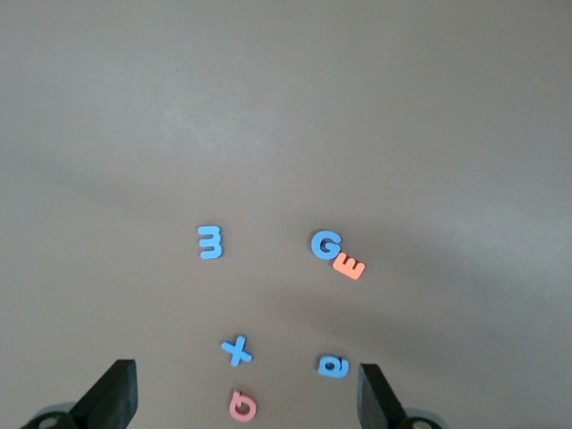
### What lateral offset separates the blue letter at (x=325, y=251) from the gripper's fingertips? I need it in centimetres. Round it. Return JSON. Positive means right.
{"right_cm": 7}

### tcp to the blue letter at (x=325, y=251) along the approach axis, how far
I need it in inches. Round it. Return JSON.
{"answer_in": 10}

